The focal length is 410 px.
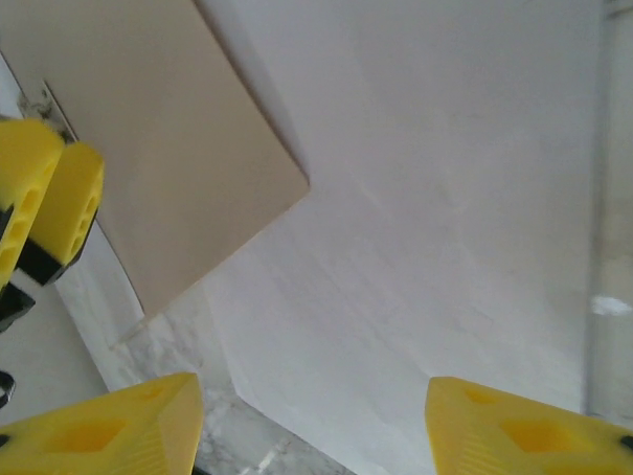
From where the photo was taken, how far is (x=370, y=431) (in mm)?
191

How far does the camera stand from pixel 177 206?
240mm

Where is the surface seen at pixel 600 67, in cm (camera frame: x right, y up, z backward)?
(5.8, 3.5, -8.4)

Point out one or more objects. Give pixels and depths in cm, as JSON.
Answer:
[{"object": "files", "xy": [171, 138], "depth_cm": 21.6}]

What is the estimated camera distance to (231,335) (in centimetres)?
26.0

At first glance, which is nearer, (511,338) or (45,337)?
(511,338)

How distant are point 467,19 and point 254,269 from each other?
0.15 metres

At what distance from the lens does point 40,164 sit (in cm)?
14.8

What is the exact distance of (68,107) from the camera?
30.5 cm

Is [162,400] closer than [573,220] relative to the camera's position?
Yes

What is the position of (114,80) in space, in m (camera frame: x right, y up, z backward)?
(-0.117, 0.091, -0.235)

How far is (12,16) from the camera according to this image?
31.7 centimetres

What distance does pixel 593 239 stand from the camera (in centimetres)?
9.6

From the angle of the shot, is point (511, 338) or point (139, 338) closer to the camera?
point (511, 338)

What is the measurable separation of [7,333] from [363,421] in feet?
2.38

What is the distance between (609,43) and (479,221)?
0.05 meters

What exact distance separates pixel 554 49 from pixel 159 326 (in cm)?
35.1

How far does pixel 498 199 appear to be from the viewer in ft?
0.36
